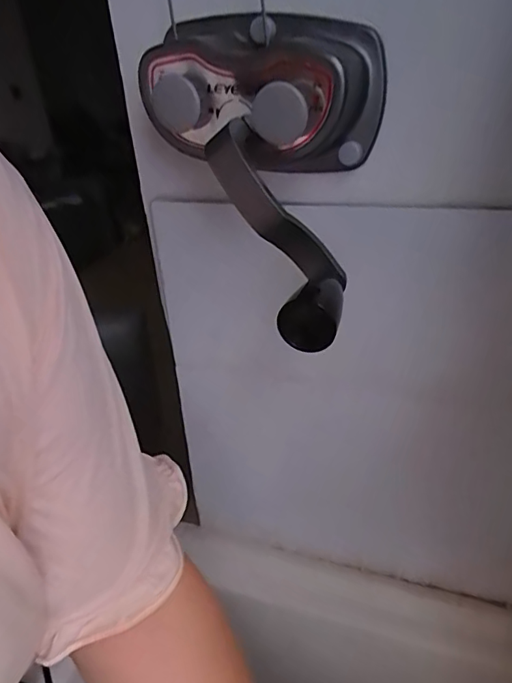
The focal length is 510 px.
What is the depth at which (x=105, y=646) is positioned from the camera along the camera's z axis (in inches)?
12.85

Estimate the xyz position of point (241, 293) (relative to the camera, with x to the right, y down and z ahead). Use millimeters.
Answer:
(-11, -34, 368)

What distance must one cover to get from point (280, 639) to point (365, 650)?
80 millimetres

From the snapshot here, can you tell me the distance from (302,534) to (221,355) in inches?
8.27

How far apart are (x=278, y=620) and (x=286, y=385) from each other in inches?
9.38

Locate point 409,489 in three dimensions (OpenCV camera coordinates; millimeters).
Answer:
(131, 126, 435)

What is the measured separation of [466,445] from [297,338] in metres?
0.195

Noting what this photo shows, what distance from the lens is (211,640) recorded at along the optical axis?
34.1 cm

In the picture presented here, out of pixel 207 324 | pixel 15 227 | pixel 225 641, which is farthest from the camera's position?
pixel 207 324

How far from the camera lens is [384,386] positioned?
0.383 meters

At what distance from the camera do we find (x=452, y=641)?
44.4 centimetres

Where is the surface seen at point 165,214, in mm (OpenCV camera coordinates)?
(-67, -94, 379)

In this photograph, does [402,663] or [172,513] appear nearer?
[172,513]

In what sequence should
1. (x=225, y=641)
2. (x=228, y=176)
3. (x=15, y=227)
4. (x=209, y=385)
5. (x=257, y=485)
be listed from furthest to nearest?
(x=257, y=485)
(x=209, y=385)
(x=225, y=641)
(x=228, y=176)
(x=15, y=227)

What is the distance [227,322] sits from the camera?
1.302 ft

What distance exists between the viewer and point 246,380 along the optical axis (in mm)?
434

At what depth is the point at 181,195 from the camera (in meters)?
0.369

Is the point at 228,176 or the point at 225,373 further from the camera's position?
the point at 225,373

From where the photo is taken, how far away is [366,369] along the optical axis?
0.382 metres

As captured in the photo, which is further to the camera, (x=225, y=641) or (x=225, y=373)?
(x=225, y=373)

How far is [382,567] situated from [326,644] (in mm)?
88

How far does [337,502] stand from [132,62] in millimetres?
394

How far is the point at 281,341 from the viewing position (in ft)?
1.269
